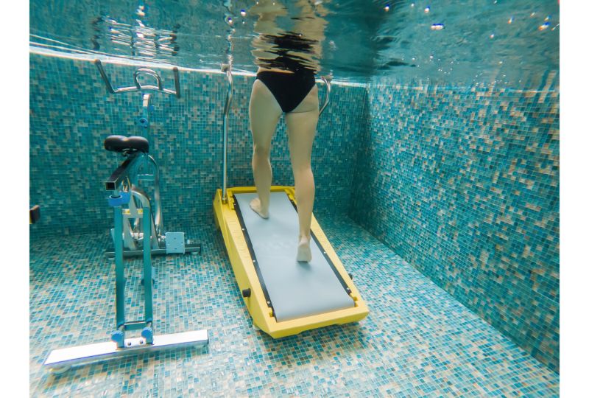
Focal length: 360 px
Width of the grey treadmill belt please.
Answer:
Around 0.41 m
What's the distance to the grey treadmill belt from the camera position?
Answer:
Around 2.20 m
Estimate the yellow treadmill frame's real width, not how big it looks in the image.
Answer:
Around 0.60 m
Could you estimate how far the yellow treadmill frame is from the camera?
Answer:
Around 1.98 m
